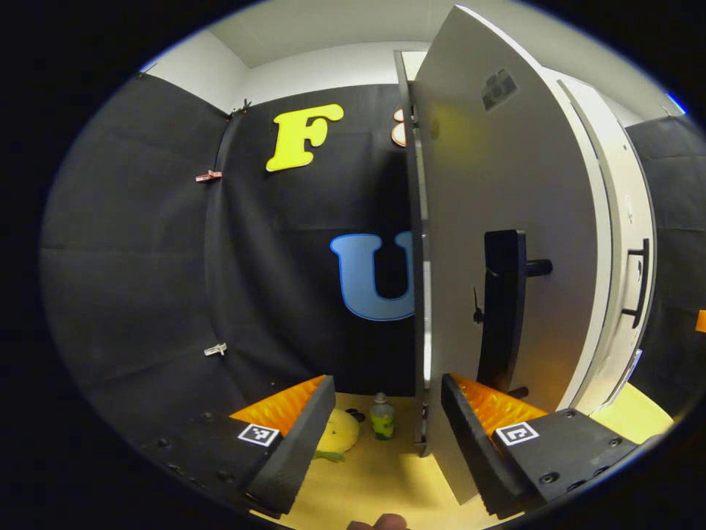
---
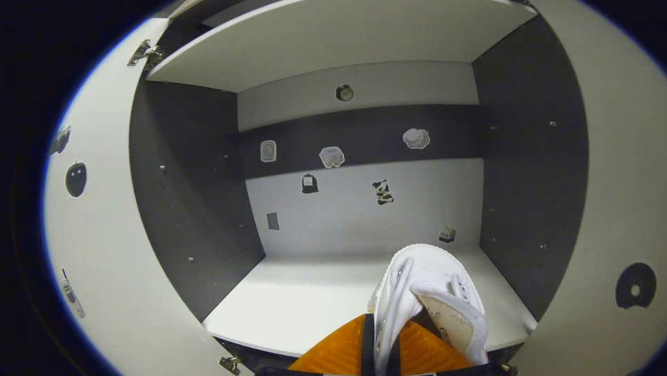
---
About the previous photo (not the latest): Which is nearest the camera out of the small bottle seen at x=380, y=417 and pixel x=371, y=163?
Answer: The closer one is the small bottle seen at x=380, y=417.
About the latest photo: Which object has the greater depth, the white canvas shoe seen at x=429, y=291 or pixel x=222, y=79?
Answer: Pixel x=222, y=79 is more distant.
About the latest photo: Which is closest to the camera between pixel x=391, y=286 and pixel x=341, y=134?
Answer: Pretty sure it's pixel x=391, y=286.
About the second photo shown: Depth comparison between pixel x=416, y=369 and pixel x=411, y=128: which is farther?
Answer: Pixel x=411, y=128 is further.
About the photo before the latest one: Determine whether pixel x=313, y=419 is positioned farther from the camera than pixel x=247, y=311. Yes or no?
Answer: no
